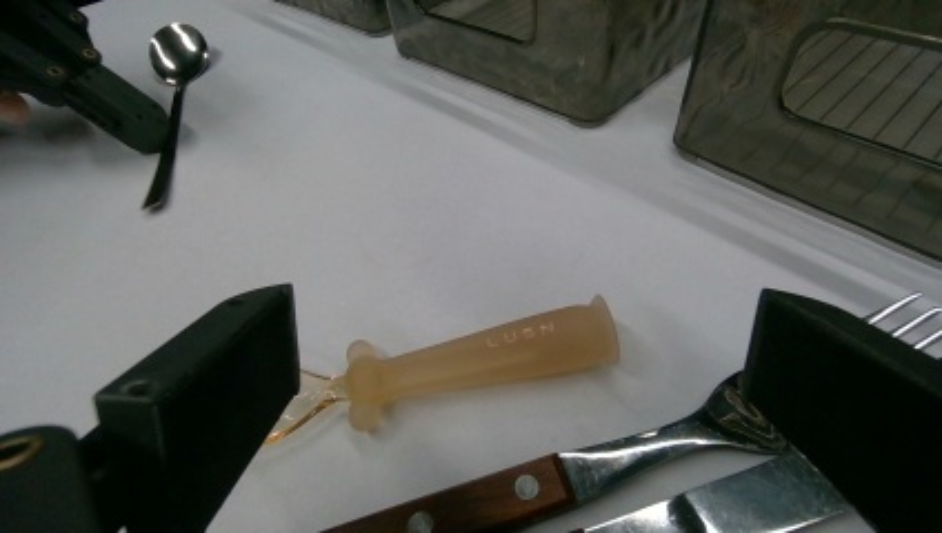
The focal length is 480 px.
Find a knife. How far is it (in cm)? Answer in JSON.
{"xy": [780, 496], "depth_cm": 11.1}
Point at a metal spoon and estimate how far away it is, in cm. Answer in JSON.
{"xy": [178, 43], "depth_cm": 30.7}
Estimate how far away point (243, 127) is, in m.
0.263
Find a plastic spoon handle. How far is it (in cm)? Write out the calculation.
Location: (554, 343)
Opposite edges: (347, 389), (615, 337)
Span in the image = sqrt((615 - 347)**2 + (389 - 337)**2) = 273 px
Actual span ~ 7.8 cm
Distance = focal length * actual span / span in the image = 480 * 7.8 / 273 = 13.7 cm
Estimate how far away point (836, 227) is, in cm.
16.7
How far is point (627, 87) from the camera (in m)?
0.223
